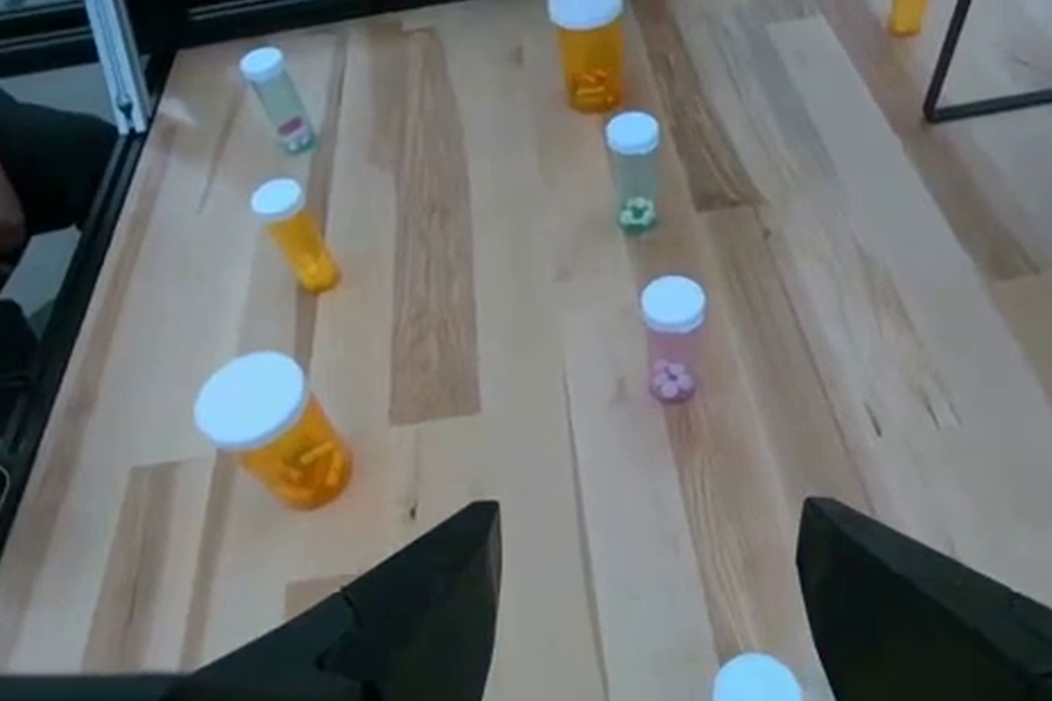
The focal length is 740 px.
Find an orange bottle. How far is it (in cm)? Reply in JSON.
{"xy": [598, 62], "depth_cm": 45.9}
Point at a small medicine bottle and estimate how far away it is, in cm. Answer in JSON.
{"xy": [261, 417], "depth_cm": 29.1}
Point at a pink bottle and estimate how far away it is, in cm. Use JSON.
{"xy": [673, 299], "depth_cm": 30.9}
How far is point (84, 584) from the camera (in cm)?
33.1
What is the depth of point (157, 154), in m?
0.514
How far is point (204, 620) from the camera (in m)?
0.316
